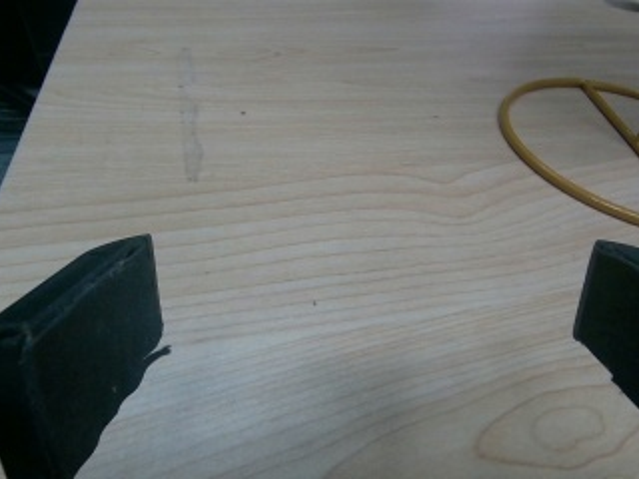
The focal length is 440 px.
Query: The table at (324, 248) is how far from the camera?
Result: about 18.0 cm
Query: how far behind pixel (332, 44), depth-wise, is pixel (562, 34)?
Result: about 6.0 cm
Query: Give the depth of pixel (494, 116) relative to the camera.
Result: about 27.0 cm
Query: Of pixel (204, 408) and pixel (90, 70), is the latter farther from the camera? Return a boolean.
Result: true
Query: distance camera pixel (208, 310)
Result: about 15.5 cm
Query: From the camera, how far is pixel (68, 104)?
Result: about 24.3 cm
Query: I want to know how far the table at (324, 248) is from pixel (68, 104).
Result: about 17.4 cm
